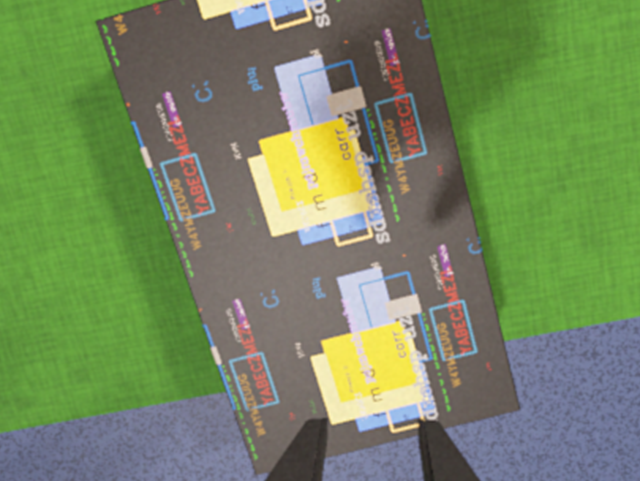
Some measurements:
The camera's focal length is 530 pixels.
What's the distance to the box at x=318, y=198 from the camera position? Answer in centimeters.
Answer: About 20.6 centimeters from the camera.
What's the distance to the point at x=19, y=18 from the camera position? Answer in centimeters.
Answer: About 25.9 centimeters from the camera.
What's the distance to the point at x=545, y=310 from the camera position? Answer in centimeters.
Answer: About 28.3 centimeters from the camera.
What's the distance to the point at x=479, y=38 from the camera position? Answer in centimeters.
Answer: About 24.6 centimeters from the camera.
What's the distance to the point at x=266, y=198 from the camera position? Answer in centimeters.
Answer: About 20.7 centimeters from the camera.
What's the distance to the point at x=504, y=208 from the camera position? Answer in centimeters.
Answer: About 26.8 centimeters from the camera.
